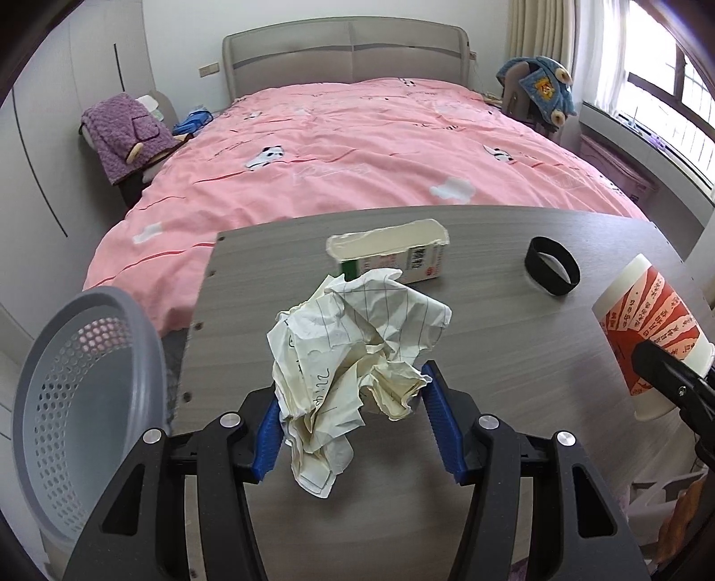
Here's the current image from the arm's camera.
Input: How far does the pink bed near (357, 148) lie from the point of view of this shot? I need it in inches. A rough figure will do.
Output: 21 inches
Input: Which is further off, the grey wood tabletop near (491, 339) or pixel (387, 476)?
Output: the grey wood tabletop near (491, 339)
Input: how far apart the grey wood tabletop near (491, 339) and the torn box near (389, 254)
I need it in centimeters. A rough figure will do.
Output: 9 centimeters
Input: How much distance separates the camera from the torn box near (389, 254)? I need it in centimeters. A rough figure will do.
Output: 18 centimeters
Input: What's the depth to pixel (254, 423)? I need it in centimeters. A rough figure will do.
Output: 8 centimeters
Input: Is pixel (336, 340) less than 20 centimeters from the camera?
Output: yes
